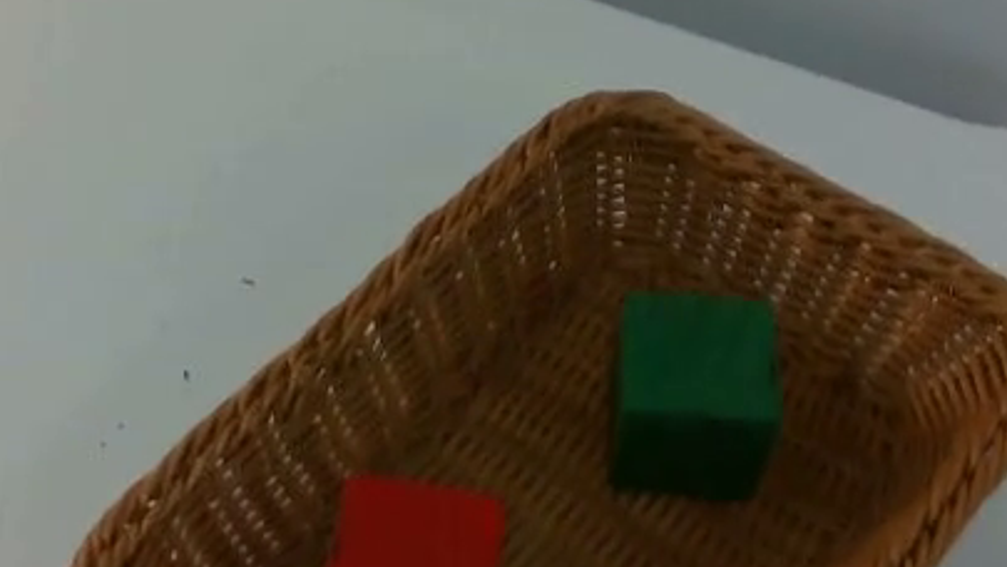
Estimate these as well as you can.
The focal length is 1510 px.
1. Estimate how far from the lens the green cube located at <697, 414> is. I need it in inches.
Roughly 19 in from the viewpoint.
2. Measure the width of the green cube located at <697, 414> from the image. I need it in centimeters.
That'd be about 5 cm.
